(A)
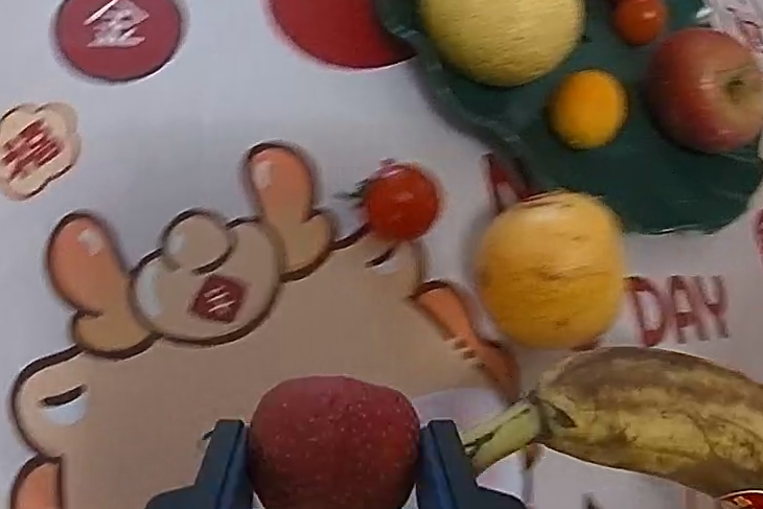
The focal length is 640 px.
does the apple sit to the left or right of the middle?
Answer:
right
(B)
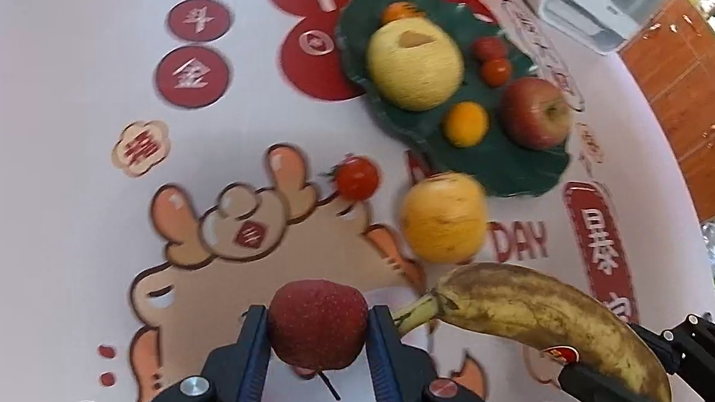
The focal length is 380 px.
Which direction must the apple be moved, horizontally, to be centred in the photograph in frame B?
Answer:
left
